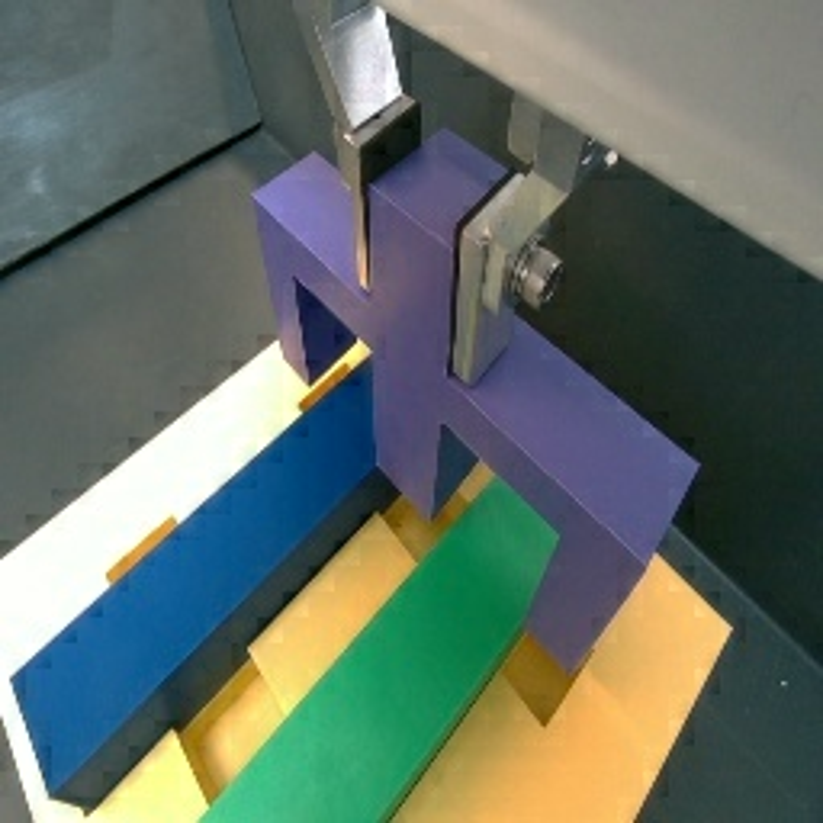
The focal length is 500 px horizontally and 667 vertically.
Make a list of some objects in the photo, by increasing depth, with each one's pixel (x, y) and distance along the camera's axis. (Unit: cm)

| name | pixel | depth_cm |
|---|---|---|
| green block | [380, 715] | 16.6 |
| blue block | [155, 647] | 17.5 |
| yellow slotted base | [622, 715] | 19.0 |
| yellow slotted base | [313, 631] | 20.4 |

